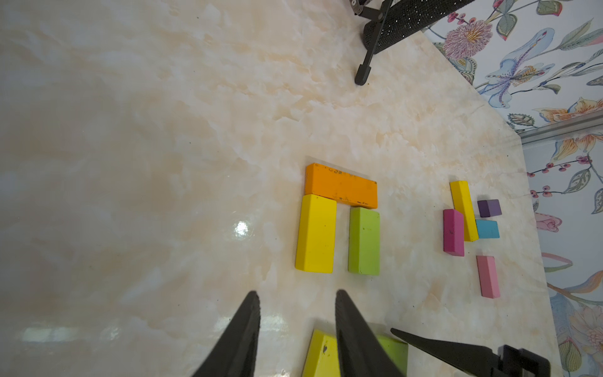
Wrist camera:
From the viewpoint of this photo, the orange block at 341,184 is 20.6 centimeters away.
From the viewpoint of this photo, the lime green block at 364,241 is 20.7 centimeters away.
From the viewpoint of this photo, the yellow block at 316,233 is 18.0 centimeters away.
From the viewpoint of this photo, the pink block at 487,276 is 34.0 centimeters away.
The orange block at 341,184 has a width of 3.0 centimeters.
